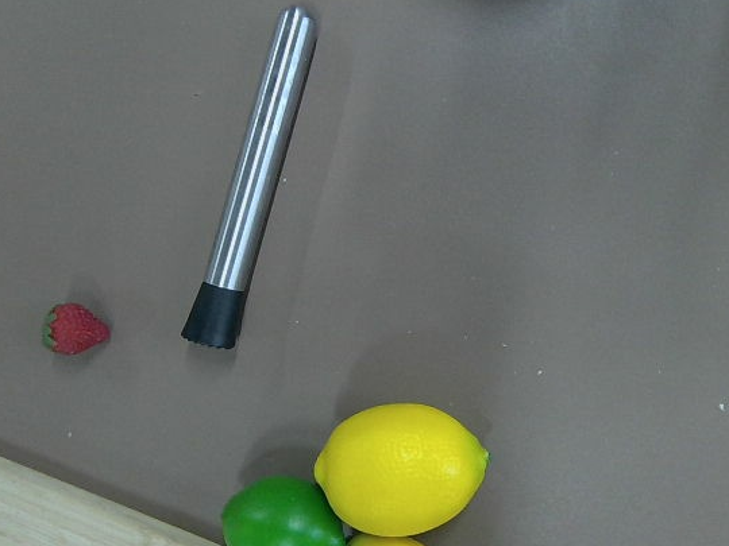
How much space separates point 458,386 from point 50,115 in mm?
318

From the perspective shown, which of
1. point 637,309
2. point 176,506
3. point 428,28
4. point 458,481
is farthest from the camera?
point 176,506

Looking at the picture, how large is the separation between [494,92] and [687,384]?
0.196m

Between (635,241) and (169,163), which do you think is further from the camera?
(169,163)

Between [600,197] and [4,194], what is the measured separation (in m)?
0.382

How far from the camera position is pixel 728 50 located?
33.7cm

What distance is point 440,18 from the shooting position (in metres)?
0.367

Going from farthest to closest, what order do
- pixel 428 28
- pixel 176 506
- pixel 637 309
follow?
1. pixel 176 506
2. pixel 428 28
3. pixel 637 309

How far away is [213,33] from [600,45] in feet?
0.768

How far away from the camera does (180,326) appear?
1.302 feet

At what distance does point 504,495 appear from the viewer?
0.358 m

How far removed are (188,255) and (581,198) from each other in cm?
24.0

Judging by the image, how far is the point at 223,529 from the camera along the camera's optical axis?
1.166ft

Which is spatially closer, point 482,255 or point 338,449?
point 338,449

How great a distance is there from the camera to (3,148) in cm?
42.4

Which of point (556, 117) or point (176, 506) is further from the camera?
point (176, 506)

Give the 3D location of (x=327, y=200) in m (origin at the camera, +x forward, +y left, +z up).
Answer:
(0.380, 0.023, 0.044)

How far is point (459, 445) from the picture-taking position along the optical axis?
1.050 feet

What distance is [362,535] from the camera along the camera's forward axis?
34.4 cm

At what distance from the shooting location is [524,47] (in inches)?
14.09

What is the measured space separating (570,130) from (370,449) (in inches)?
8.21

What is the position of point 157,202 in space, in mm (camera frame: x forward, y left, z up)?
(401, 132, 45)

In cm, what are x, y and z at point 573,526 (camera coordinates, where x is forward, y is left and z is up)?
(35.1, -11.7, -14.3)
